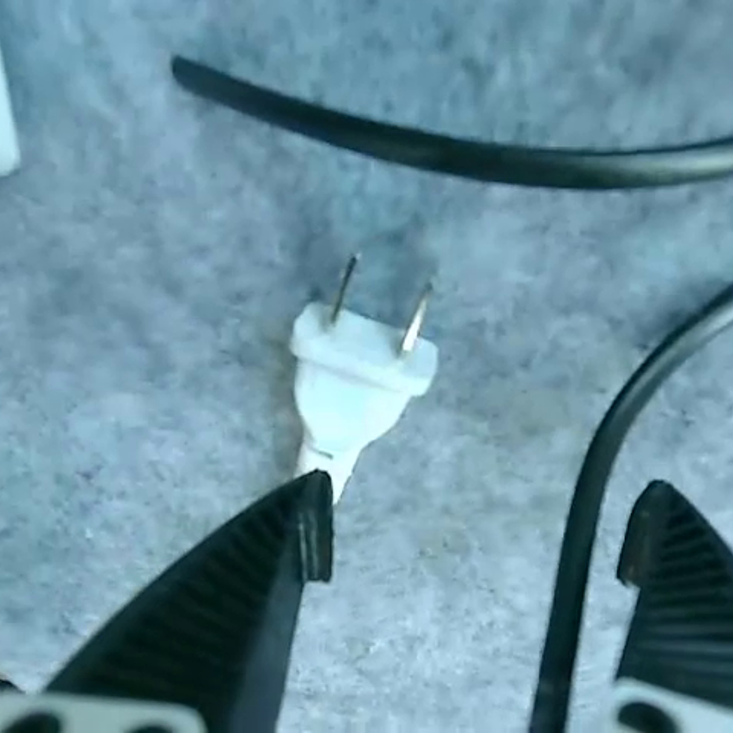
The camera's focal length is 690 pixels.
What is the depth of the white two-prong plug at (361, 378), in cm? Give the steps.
Physical span ~ 2.5 cm
Endpoints: (295, 325), (402, 411)
Apparent span = sqrt((402 - 295)**2 + (411 - 325)**2) = 137 px
Distance from the camera = focal length * physical span / apparent span = 690 * 2.5 / 137 = 12.6 cm
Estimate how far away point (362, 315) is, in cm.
12.1
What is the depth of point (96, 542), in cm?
15.5
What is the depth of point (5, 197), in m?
0.117
